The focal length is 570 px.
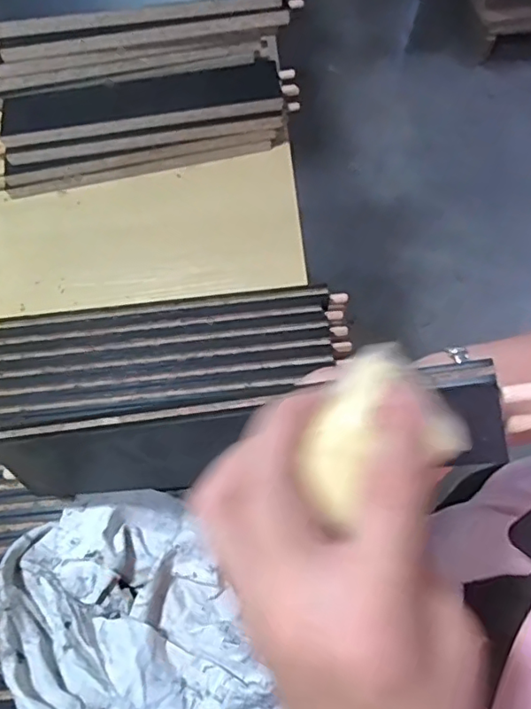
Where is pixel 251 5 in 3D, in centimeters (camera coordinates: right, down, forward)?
(-1.3, -33.5, 54.4)

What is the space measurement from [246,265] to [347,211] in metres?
1.099

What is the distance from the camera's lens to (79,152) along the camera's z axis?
582 millimetres

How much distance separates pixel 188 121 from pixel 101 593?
1.458ft

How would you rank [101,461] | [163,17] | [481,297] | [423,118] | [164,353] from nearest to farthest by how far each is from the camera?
[101,461], [164,353], [163,17], [481,297], [423,118]

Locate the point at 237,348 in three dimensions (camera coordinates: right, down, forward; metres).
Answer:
(-0.023, -0.005, 0.470)

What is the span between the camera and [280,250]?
571 mm

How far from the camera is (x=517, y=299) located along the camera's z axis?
5.076 feet

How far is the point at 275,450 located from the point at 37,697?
265 mm

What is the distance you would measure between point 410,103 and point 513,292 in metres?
0.700

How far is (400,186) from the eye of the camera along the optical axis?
1669 mm

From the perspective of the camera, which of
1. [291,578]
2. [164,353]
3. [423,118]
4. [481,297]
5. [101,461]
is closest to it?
[291,578]

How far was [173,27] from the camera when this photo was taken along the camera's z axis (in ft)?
1.805

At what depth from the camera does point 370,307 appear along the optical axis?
1.500m

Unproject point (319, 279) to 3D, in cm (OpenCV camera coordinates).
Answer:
(13.9, -19.3, 147.1)

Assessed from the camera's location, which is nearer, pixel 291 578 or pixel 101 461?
pixel 291 578

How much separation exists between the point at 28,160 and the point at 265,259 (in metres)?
0.264

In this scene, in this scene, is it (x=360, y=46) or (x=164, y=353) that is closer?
(x=164, y=353)

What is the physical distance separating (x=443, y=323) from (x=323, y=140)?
65.1 cm

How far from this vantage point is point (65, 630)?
35.9 centimetres

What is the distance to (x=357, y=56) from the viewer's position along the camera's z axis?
1840mm

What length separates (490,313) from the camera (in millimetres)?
1539
